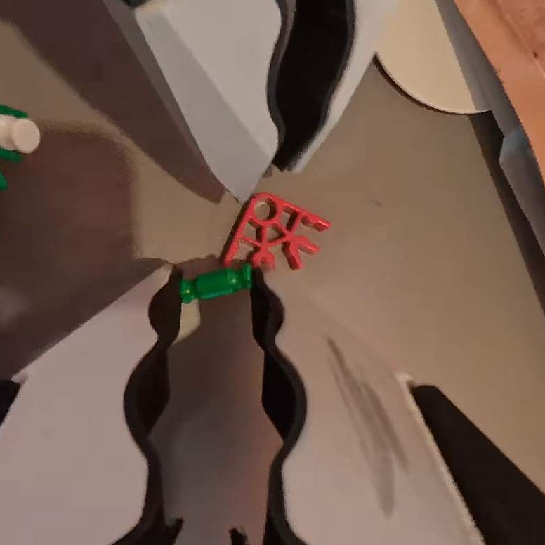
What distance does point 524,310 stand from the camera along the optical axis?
181mm

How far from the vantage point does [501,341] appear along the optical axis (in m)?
0.18

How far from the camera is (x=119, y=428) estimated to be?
0.08 m

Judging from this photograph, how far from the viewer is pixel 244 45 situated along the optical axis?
0.10 m

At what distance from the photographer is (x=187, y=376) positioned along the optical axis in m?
0.16

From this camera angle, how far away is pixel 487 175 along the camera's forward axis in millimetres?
183

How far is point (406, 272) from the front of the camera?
17.5 cm

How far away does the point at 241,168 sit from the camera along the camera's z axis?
12.3cm
